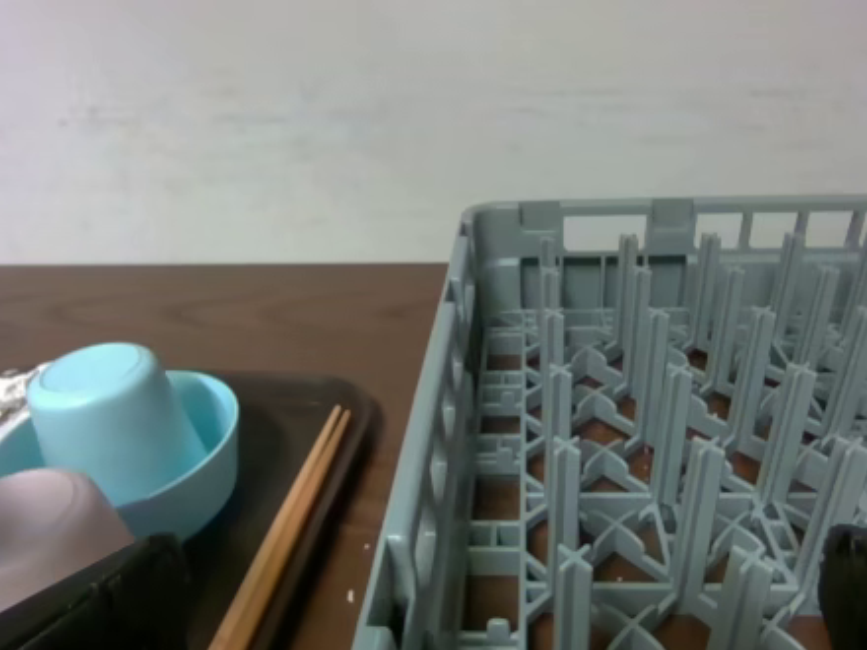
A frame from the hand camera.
the light-blue bowl at (178, 509) left-right relation to gripper ... left
fingertip-to-light-blue cup at (113, 426) lateral offset (m; positive means right) ... -0.174
jaw tips to the light-blue cup at (113, 426) forward along the gripper's pointing direction (m) ... 0.178
the light-blue bowl at (178, 509) forward offset from the gripper tips along the gripper's axis (m) ... 0.175
